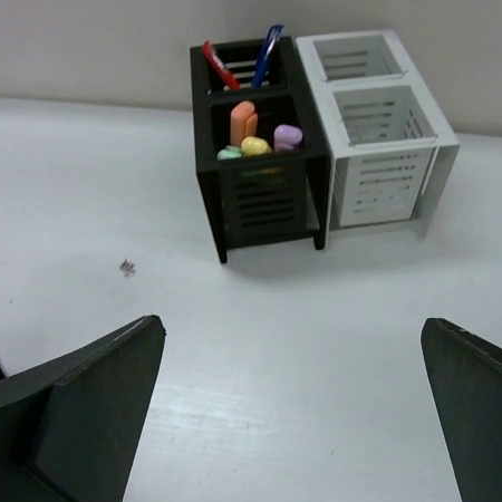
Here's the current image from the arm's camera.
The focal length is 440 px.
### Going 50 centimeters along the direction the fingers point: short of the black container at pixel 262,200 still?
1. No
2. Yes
1

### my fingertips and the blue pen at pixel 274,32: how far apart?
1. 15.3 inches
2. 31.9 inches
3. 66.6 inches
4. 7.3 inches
1

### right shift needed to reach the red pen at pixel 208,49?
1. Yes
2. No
2

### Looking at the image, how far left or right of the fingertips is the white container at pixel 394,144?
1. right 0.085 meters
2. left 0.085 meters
1

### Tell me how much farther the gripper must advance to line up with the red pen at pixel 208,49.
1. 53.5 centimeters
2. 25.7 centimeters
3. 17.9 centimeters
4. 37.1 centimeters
4

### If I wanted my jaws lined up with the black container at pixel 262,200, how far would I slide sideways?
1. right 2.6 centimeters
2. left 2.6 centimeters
2

